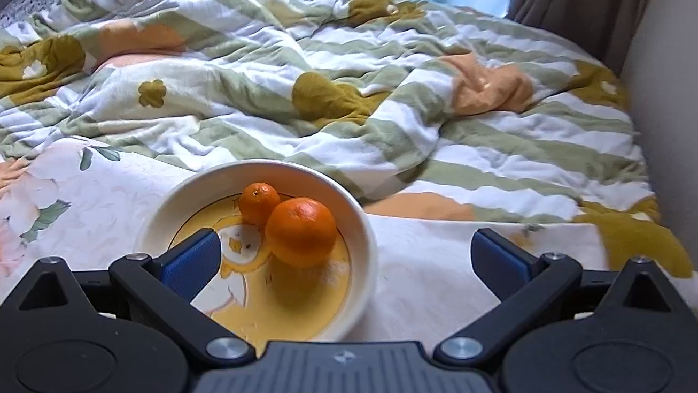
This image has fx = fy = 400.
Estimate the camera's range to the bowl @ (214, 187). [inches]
Roughly 13.9 inches from the viewpoint.

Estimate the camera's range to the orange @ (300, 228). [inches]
Roughly 11.6 inches from the viewpoint.

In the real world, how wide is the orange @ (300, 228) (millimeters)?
Around 55 millimeters across.

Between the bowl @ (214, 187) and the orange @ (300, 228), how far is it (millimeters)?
About 106 millimeters apart.

